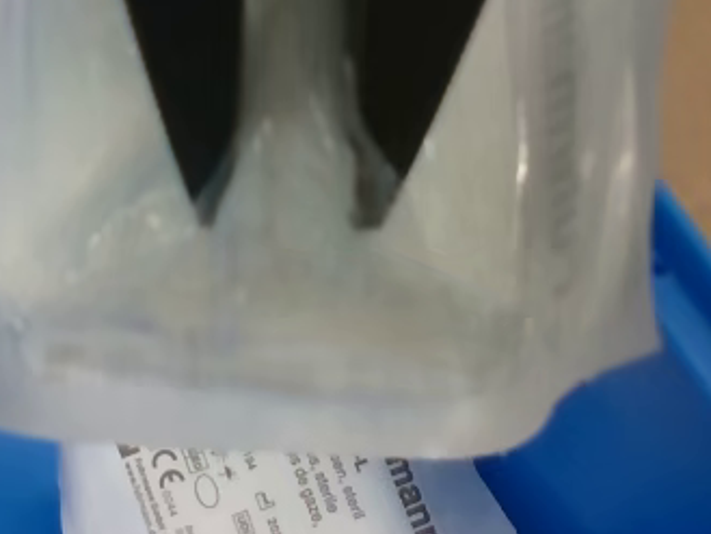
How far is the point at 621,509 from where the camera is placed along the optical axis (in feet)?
0.798

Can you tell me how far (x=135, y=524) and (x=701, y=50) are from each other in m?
0.221

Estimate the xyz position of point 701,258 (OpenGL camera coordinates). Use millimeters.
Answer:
(50, 1, -201)

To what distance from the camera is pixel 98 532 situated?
10.17 inches

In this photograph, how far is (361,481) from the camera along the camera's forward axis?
0.272m

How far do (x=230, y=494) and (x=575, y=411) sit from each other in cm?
7.0

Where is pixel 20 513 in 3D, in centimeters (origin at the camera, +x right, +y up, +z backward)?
(-7.2, -5.3, -28.6)

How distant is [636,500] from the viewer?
23.7 cm

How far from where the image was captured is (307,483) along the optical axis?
0.269 meters

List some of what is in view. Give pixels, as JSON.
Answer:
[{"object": "white packet", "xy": [273, 301]}]

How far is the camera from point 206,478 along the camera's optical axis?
0.264m

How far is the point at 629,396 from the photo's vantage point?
0.221 m

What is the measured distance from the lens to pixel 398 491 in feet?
0.899
